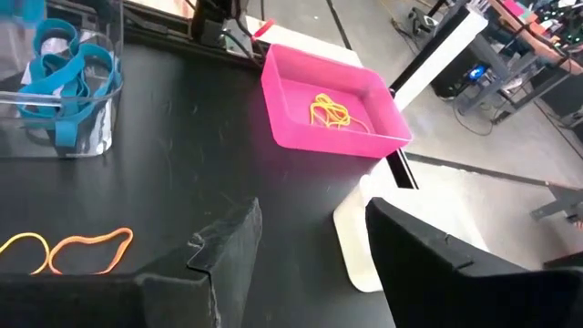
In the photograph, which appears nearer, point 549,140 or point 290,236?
point 290,236

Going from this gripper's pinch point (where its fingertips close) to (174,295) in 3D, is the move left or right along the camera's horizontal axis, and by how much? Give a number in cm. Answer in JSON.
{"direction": "left", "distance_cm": 2.7}

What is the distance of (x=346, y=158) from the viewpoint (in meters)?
0.524

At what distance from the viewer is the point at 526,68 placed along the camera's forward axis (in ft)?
9.064

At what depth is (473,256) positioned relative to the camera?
0.065 meters

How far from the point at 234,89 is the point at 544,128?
15.901 ft

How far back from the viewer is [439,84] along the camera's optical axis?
119.80 inches

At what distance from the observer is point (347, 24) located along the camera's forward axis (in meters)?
3.108

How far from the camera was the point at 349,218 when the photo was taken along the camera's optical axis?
393 millimetres

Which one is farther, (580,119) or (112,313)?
(580,119)

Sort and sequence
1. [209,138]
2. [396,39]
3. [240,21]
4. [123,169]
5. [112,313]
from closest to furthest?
[112,313]
[123,169]
[209,138]
[240,21]
[396,39]

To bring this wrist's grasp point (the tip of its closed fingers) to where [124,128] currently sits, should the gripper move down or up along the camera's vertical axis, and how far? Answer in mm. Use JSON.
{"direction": "up", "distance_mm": 62}

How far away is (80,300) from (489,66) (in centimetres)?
347.5

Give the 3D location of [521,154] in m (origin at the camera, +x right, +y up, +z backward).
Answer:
(2.440, 0.083, -3.086)

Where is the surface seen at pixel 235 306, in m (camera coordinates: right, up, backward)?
(-0.014, -0.036, -0.074)

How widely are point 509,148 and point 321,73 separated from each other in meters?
3.318

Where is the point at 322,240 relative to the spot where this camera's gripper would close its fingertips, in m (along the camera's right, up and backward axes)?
(0.034, -0.089, -0.295)

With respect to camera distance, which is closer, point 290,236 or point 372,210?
point 372,210

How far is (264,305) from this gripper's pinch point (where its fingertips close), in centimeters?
25.7

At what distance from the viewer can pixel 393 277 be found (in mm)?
86

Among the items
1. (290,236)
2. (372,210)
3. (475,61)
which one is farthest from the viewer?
(475,61)

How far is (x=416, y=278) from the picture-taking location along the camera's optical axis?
0.074 metres

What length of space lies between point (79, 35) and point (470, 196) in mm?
2498

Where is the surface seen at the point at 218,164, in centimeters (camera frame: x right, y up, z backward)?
(-9.8, -0.3, -40.1)

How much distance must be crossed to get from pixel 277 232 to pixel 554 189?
142.17 inches

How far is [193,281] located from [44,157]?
1.173 ft

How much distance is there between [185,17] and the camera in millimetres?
527
